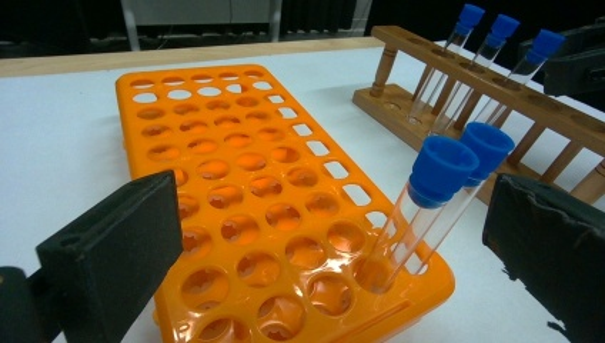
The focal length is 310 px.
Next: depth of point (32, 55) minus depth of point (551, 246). 1470 millimetres.
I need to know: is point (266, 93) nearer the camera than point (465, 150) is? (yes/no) No.
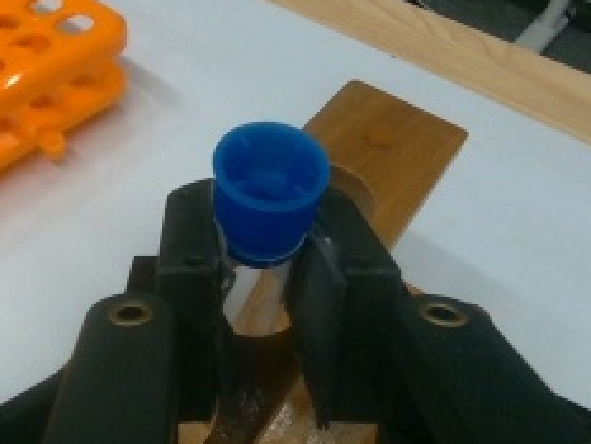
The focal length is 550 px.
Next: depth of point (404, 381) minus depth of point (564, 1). -1424 millimetres.
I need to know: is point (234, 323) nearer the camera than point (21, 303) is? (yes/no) Yes.
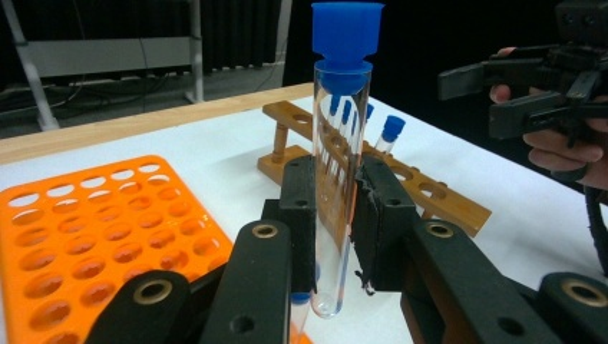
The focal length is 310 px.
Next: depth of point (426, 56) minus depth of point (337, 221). 996 millimetres.
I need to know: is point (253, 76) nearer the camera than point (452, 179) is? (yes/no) No.
